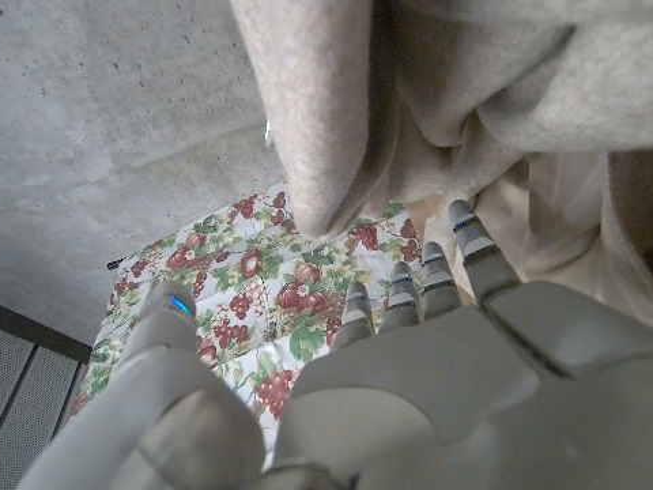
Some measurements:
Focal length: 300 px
What distance is the spot at pixel column 532, row 221 from the camera at in m? Use a full sentence.
The camera sees the spot at pixel column 532, row 221 at a depth of 0.170 metres.
What distance is the spot at pixel column 8, row 470 from the camera at in m? Use a full sentence.
The camera sees the spot at pixel column 8, row 470 at a depth of 1.124 metres.
What distance is the spot at pixel column 97, row 241 from the camera at in m? Use a full sentence.
The camera sees the spot at pixel column 97, row 241 at a depth of 1.106 metres.
What distance is the spot at pixel column 168, row 61 from the camera at in m? Use a full sentence.
The camera sees the spot at pixel column 168, row 61 at a depth of 0.754 metres.
What distance is the spot at pixel column 63, row 399 from the camera at in m? Use a full sentence.
The camera sees the spot at pixel column 63, row 399 at a depth of 1.366 metres.
What distance is the spot at pixel column 40, row 210 from the camera at in m? Use a full sentence.
The camera sees the spot at pixel column 40, row 210 at a depth of 0.985 metres.
Calculate the distance from the spot at pixel column 97, row 241 to the spot at pixel column 63, row 399. I need it in m. Use a full sentence.
The straight-line distance between the spot at pixel column 97, row 241 and the spot at pixel column 63, row 399 is 0.762 metres.
